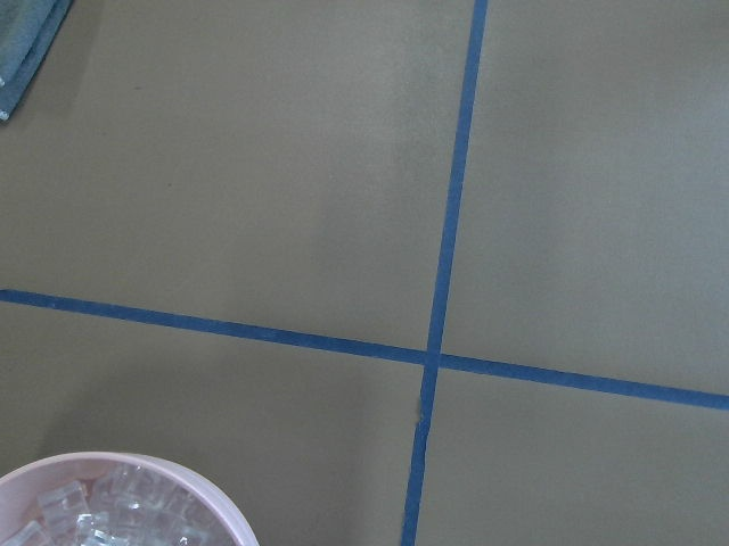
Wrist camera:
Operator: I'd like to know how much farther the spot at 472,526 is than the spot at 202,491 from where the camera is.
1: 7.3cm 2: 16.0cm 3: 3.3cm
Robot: 1
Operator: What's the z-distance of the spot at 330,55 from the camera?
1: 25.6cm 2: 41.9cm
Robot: 2
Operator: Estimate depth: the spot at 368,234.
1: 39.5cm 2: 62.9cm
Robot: 1
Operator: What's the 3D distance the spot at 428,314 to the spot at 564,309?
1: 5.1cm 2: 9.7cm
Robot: 2
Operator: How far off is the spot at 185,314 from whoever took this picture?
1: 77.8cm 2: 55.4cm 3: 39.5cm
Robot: 3
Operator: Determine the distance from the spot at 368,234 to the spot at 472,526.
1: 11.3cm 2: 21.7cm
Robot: 2
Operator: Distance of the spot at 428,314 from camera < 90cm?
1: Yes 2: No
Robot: 1
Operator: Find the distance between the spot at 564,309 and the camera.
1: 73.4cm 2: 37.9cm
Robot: 2
